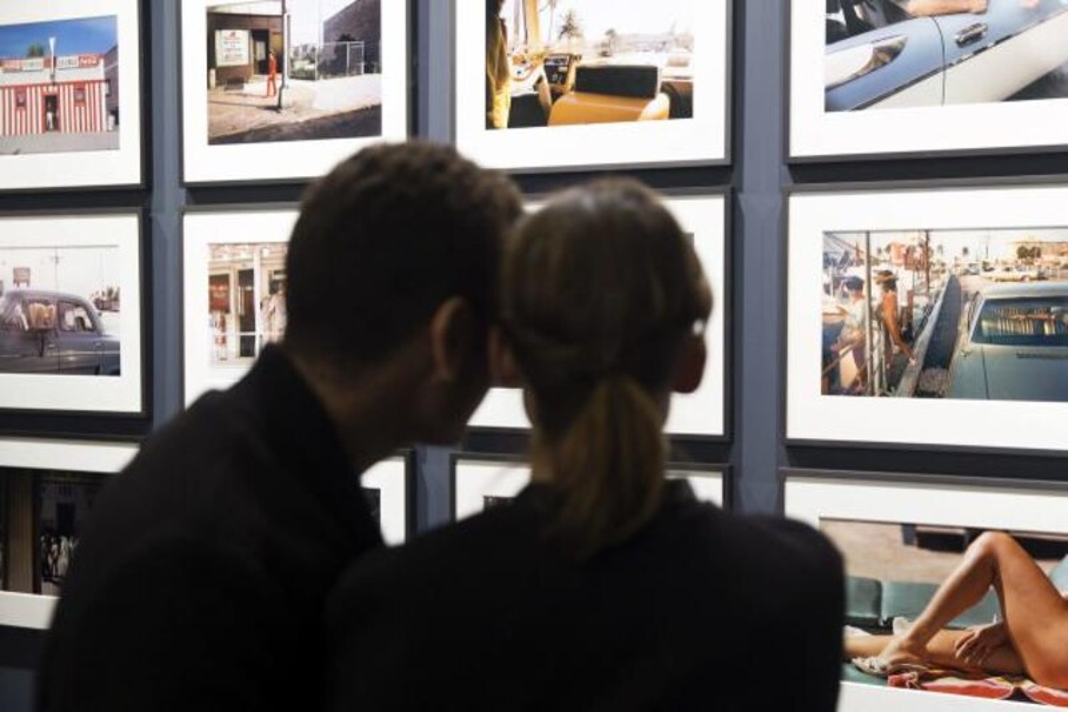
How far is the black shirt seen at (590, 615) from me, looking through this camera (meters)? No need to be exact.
1.5 m
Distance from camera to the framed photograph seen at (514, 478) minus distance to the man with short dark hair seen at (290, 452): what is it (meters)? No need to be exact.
1.0 m
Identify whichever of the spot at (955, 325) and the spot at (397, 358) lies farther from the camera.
the spot at (955, 325)
